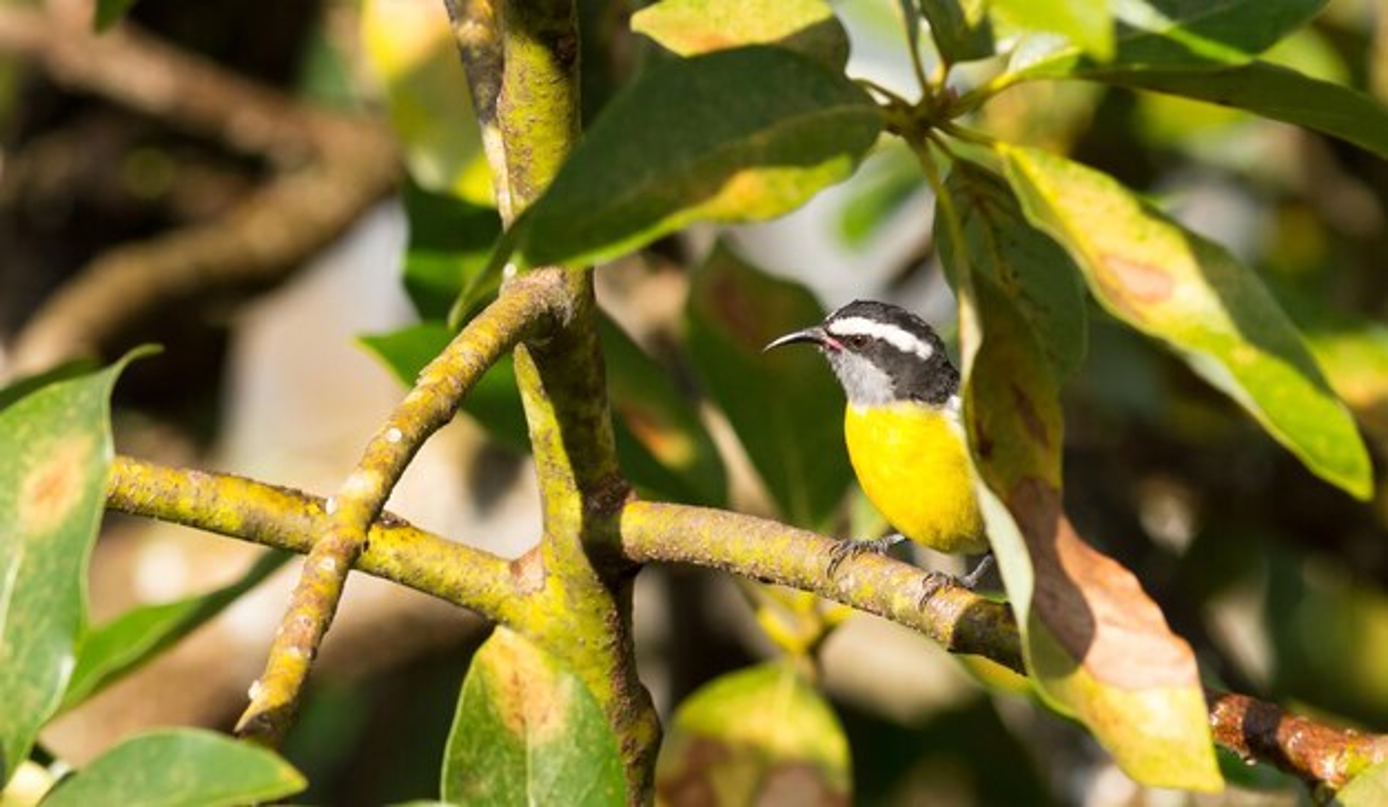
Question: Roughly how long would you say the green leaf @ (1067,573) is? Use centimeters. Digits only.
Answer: 13.5

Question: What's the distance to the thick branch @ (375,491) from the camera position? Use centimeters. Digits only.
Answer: 66.2

